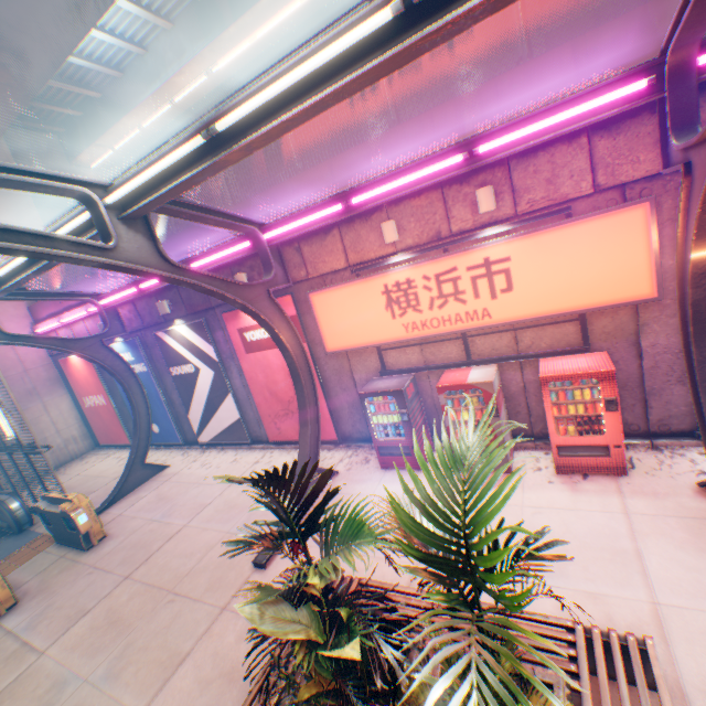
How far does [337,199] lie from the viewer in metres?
6.92

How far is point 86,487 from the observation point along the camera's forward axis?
12.9 meters

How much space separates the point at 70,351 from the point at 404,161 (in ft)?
34.9

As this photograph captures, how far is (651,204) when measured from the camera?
18.0 feet

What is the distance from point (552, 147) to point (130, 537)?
12.4 m

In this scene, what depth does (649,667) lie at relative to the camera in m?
3.47

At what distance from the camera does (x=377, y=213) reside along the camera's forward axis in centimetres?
761

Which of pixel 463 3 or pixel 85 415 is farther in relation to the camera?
pixel 85 415

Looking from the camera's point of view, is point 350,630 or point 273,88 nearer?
point 350,630

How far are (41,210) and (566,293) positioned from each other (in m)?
25.2

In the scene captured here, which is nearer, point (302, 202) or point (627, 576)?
point (627, 576)

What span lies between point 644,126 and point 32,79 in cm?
1789

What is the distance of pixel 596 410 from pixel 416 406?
135 inches

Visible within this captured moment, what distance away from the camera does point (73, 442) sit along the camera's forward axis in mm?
16500

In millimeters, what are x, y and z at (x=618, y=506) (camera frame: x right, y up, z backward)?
(4266, -2474, -5676)

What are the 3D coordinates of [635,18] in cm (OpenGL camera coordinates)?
(410, 486, -512)

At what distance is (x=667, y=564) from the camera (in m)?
4.62

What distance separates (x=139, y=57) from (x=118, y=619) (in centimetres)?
1922

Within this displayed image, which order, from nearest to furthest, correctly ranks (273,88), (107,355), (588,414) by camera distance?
(273,88) < (588,414) < (107,355)

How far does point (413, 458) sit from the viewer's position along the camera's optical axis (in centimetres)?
809

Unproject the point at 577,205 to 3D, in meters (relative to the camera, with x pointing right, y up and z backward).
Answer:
(3.90, 2.56, -6.12)

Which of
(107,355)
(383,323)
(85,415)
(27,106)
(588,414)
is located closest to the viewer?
(588,414)

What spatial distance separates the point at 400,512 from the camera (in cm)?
280
